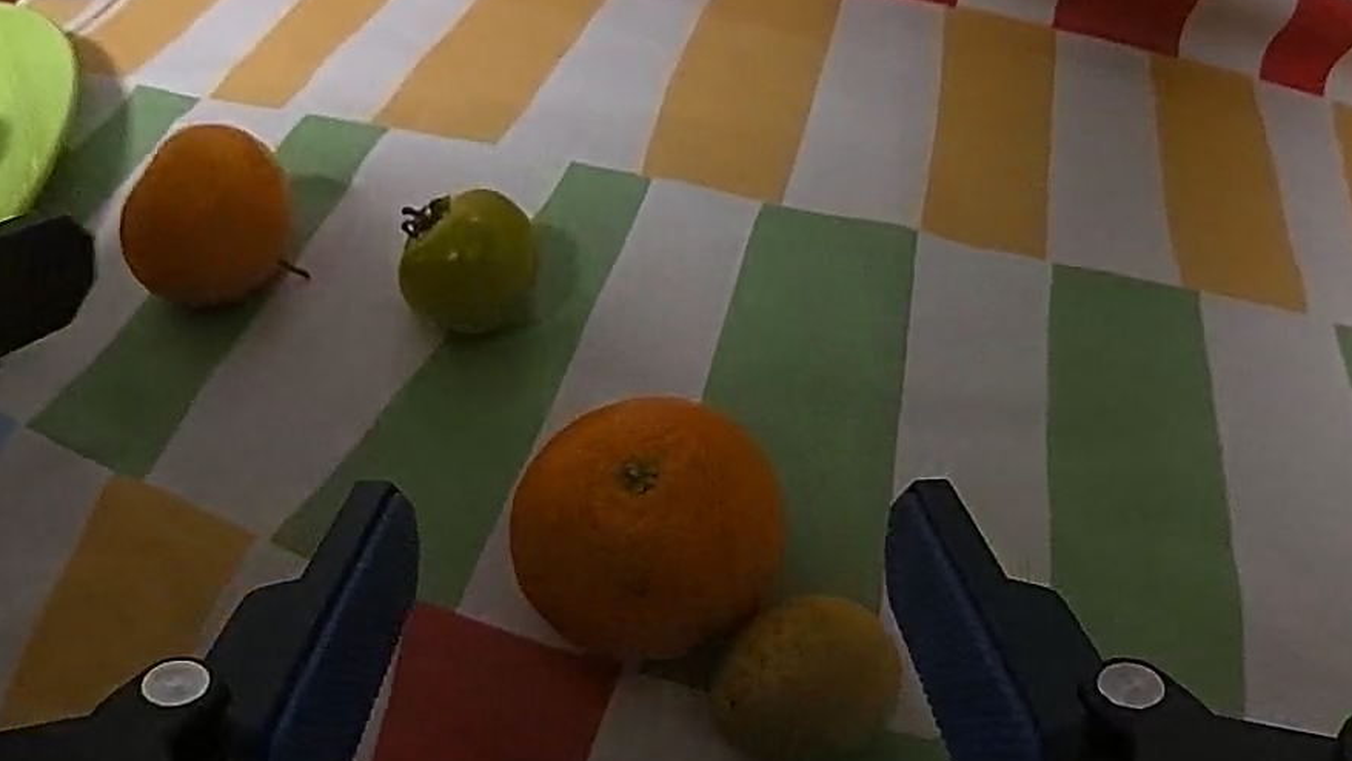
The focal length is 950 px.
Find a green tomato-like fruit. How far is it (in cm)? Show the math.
Location: (465, 264)
Edges: (468, 190), (468, 336)
Size in the image = 336 − 190 = 146 px
Actual size ≈ 2.9 cm
Depth = focal length × actual size ÷ size in the image = 950 × 2.9 ÷ 146 = 18.9 cm
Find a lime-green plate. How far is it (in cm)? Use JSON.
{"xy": [8, 91], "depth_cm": 24.2}
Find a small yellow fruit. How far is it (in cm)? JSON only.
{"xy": [804, 680], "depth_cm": 11.9}
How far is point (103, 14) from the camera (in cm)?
30.1
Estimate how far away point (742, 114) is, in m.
0.246
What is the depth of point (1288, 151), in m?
0.238
